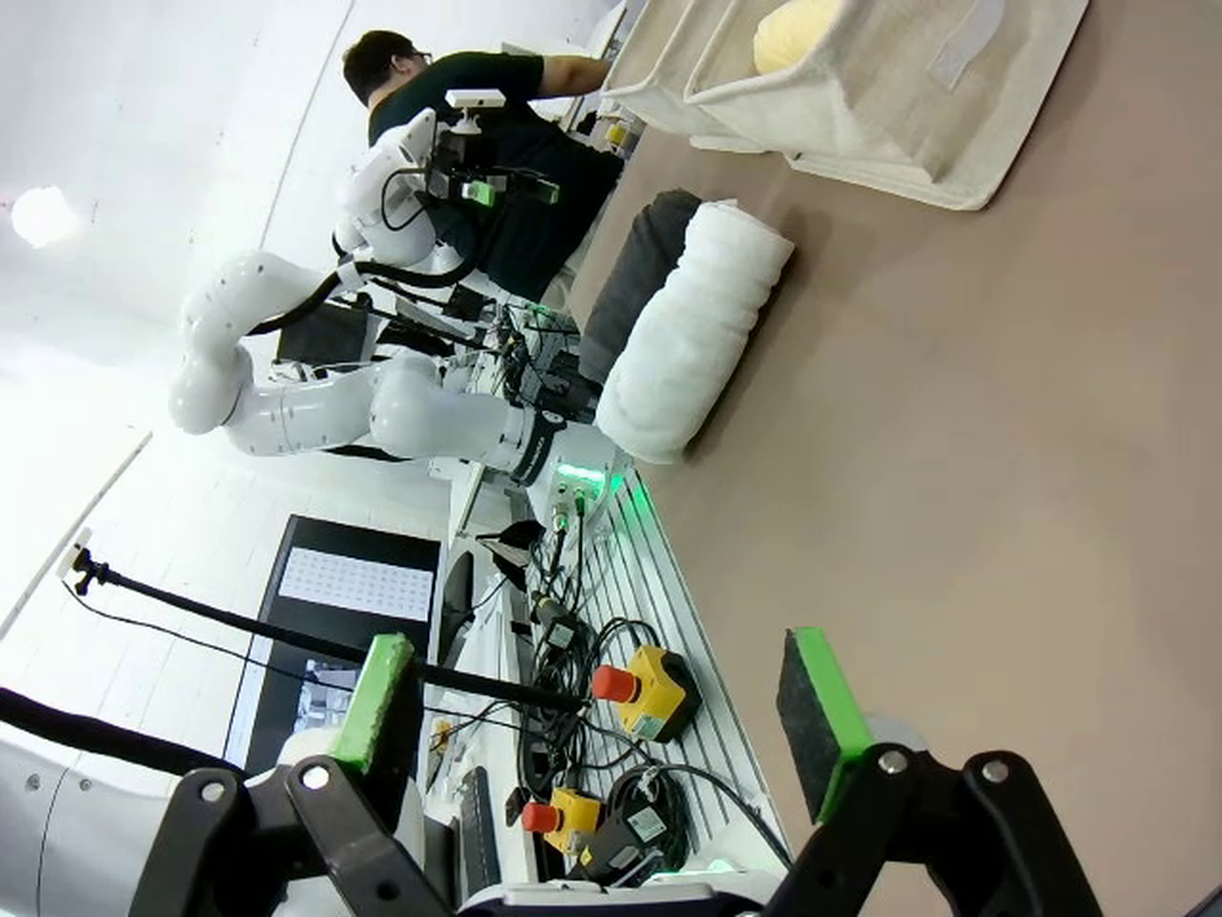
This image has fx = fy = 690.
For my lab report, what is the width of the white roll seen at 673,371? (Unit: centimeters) About 8.2 cm across.
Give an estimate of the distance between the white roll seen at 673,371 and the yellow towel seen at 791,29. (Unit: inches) About 11.2 in, straight-line.
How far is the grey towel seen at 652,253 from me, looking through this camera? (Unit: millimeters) Looks like 655 mm.
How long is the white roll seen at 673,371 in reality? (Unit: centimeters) Somewhere around 20.8 cm.
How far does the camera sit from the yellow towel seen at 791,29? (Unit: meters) Around 0.429 m.
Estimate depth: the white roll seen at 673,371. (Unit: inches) Depth: 20.4 in.
